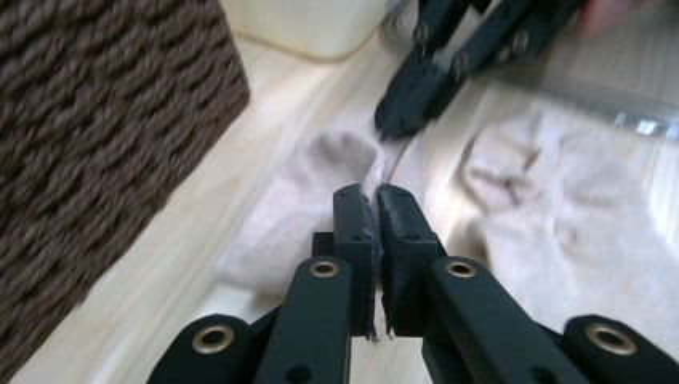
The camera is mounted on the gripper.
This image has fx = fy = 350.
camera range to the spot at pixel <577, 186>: 163 mm
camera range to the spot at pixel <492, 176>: 165 mm
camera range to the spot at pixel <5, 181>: 110 mm
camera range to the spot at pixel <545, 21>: 129 mm
